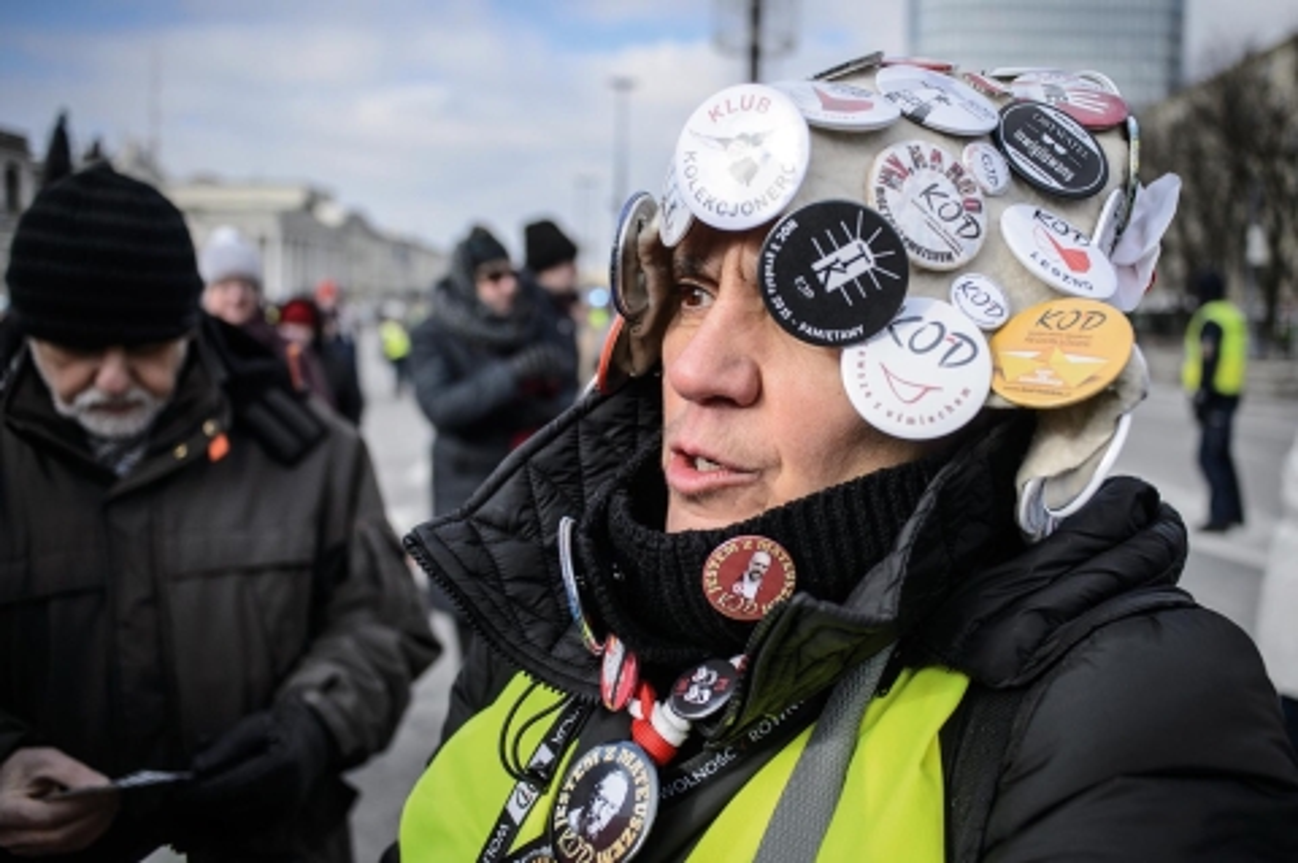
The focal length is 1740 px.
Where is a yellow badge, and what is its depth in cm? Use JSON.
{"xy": [1061, 353], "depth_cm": 66.4}
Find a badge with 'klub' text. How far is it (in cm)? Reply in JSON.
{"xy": [742, 155], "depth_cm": 69.5}
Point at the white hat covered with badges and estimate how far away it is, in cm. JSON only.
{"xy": [931, 250], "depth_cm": 68.4}
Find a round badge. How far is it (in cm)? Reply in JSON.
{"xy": [834, 271], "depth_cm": 67.3}
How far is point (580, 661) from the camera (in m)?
0.759
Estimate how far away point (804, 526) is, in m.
0.679
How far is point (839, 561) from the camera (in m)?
0.681
